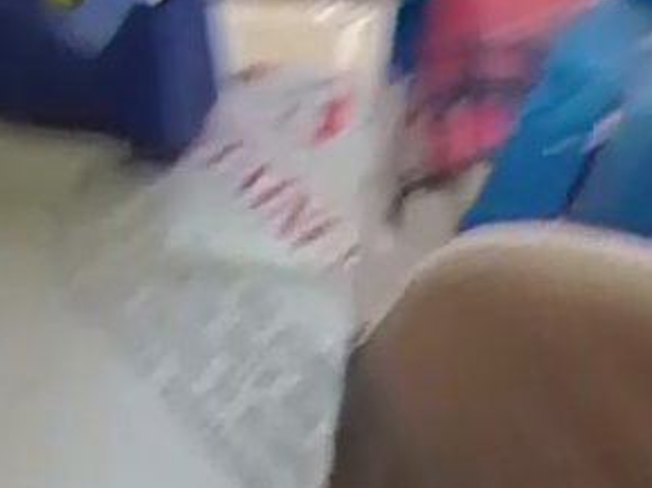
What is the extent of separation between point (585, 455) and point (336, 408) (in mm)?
103

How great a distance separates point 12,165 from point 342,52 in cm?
18.9

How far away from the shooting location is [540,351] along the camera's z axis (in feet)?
1.937

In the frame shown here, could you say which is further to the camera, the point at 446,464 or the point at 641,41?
the point at 641,41

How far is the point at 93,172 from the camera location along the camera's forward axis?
27.00 inches

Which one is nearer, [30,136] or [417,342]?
[417,342]

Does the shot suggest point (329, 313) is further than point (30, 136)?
No

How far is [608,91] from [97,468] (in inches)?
14.06

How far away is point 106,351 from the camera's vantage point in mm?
618

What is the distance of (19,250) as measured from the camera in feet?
2.117

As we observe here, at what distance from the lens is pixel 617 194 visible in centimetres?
74.9

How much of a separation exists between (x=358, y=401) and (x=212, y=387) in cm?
6.3

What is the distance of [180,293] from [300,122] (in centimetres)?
13.6

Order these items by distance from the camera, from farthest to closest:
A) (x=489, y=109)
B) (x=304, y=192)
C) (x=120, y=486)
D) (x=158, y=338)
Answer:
1. (x=489, y=109)
2. (x=304, y=192)
3. (x=158, y=338)
4. (x=120, y=486)

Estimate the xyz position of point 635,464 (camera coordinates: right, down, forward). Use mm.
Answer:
(125, 89, 597)

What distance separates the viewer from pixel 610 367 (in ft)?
1.938

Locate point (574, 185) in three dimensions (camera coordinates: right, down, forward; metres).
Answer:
(0.129, -0.031, 0.755)

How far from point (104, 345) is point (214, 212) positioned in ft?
0.323

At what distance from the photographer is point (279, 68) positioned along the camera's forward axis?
2.471 ft

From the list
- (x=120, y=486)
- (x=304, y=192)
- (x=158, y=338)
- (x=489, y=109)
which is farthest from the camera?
(x=489, y=109)

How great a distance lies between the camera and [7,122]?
28.18 inches

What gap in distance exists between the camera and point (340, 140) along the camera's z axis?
728mm

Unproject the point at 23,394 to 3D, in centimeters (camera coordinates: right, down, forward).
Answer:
(-13.0, 6.5, 59.9)
